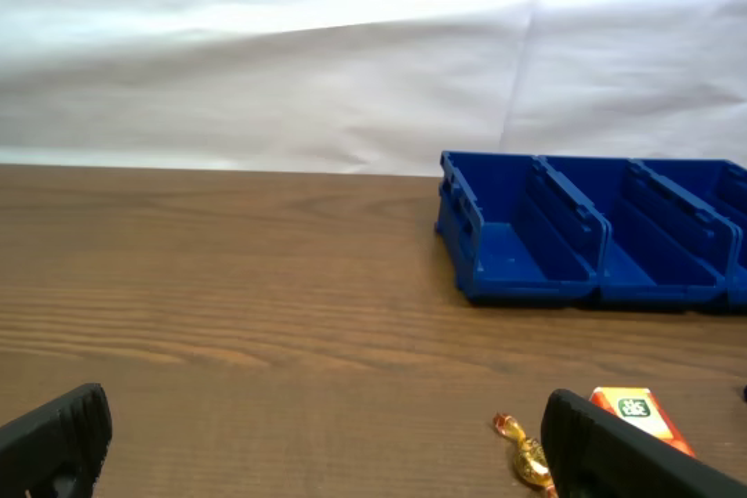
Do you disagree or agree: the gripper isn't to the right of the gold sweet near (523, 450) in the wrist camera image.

agree

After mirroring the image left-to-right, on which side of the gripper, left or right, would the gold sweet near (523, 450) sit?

left

